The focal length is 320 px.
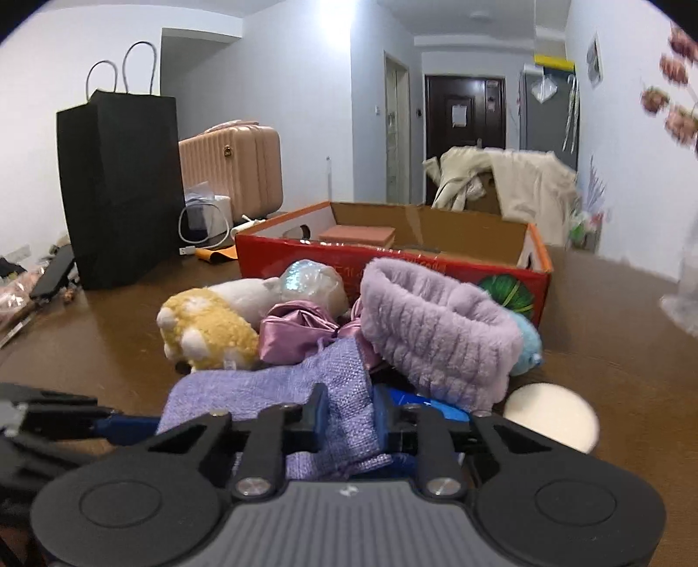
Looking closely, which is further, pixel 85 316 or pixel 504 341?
pixel 85 316

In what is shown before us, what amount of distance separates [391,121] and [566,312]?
12.737 ft

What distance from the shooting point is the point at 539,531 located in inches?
1.47

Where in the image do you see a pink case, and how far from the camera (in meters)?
(236, 166), 0.621 meters

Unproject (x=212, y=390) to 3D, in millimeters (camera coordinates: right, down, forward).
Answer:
(-72, 39, 156)

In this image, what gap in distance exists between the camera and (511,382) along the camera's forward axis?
22.0 cm

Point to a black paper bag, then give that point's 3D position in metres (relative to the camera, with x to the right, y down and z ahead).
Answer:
(122,188), at (-0.359, -0.200, 0.388)

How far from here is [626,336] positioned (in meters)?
0.258

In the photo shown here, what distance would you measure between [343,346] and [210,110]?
413.3 centimetres

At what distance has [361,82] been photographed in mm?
2467

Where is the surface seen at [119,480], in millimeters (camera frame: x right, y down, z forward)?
(-47, 33, 46)

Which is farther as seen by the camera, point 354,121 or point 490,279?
point 354,121

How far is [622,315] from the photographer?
297 millimetres

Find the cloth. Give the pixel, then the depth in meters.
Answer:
(279, 388), 0.155 meters

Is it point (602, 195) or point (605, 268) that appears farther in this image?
point (602, 195)

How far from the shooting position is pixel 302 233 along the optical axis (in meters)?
0.459

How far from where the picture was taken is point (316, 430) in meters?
0.093

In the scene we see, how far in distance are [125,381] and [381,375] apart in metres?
0.218

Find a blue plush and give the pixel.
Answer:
(527, 340)

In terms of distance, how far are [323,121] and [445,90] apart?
2.413m

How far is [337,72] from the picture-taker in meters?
2.306

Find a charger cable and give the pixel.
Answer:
(196, 227)
